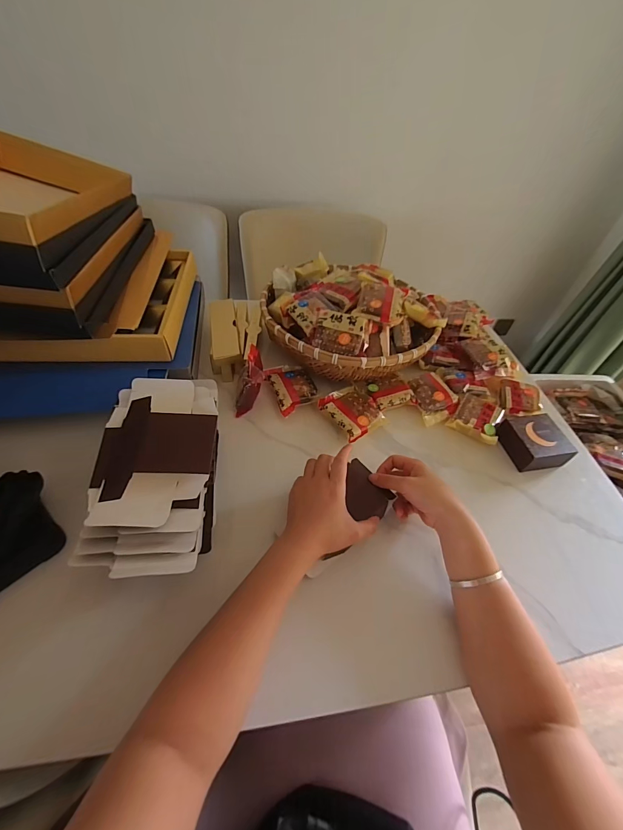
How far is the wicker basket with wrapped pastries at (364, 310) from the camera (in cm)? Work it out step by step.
Edge pixels: (262, 317), (447, 319)
Real size ≈ 37.4 cm
Apparent size = √((447 - 262)² + (319 - 317)²) = 185 px
Focal length ≈ 340 px
Depth = focal length × real size / apparent size = 340 × 37.4 / 185 = 68.7 cm
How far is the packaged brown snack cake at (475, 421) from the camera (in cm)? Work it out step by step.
Edge pixels: (447, 419), (496, 441)
Real size ≈ 10.0 cm
Apparent size = √((496 - 447)² + (441 - 419)²) = 54 px
Depth = focal length × real size / apparent size = 340 × 10.0 / 54 = 63.0 cm
